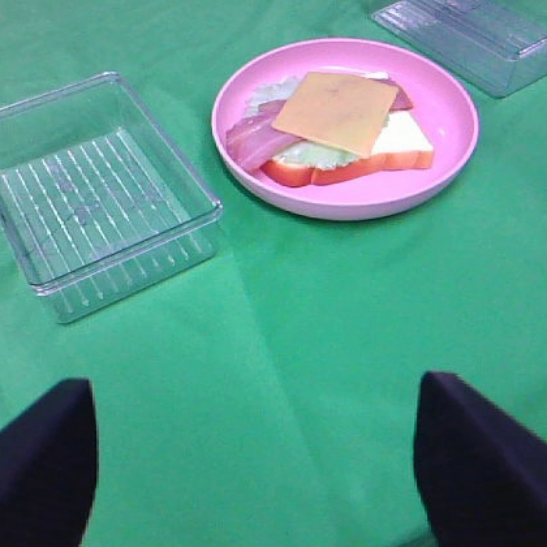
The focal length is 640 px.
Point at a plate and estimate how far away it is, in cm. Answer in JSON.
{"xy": [444, 111], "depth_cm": 53.6}
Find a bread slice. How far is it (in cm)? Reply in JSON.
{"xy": [401, 146], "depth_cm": 50.0}
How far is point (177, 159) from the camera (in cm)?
46.7
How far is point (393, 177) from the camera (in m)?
0.504
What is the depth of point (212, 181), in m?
0.514
